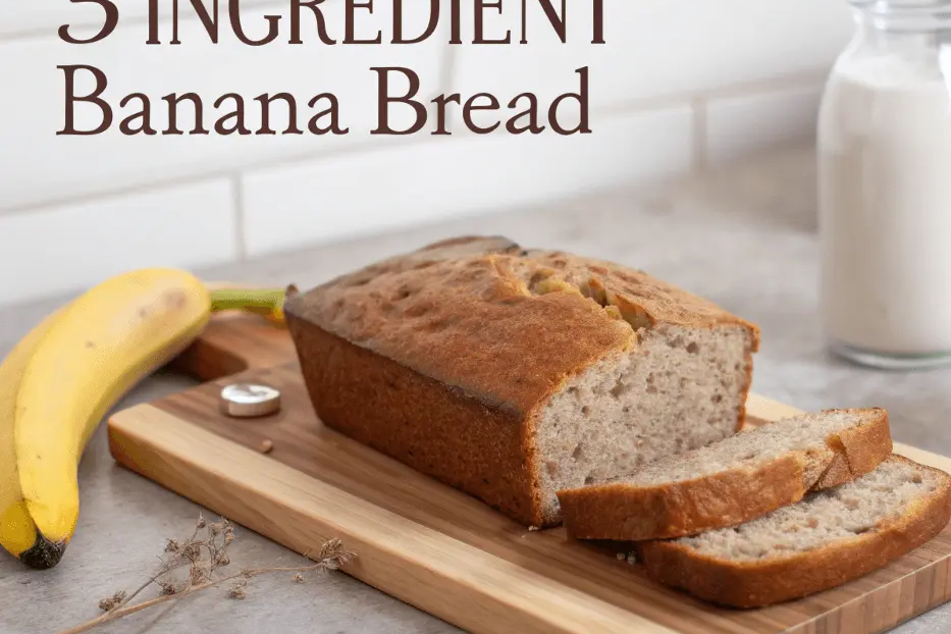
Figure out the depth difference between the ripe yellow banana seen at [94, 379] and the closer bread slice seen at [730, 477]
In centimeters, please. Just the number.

13.0

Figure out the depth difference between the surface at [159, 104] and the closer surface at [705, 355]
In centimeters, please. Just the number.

22.6

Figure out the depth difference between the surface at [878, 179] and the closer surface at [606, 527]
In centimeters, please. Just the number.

17.6

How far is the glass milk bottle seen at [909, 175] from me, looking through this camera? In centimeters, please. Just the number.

98.8

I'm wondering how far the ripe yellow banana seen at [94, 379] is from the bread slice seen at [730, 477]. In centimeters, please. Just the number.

28.0

